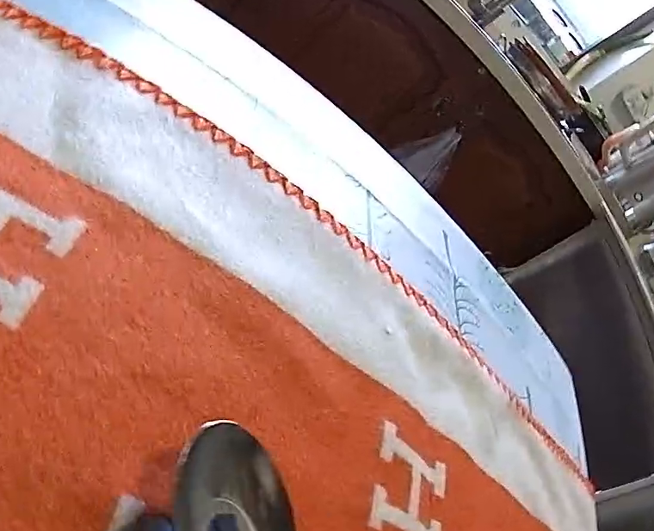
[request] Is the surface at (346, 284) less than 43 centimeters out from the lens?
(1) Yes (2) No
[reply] 1
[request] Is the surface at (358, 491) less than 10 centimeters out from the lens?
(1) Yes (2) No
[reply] 2
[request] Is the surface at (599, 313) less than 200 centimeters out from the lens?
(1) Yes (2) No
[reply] 1
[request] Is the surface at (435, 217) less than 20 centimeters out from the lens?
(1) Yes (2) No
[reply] 2
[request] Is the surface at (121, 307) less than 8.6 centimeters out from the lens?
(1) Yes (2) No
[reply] 2
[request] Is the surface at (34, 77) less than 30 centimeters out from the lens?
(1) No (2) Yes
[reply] 2
